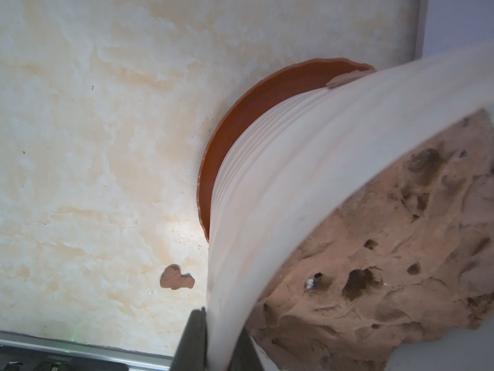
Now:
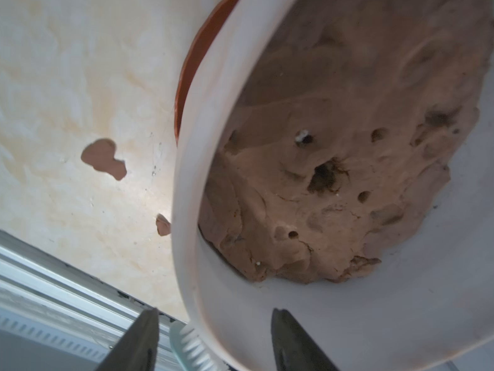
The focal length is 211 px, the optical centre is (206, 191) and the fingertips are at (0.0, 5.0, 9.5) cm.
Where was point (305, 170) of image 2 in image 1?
[333, 302]
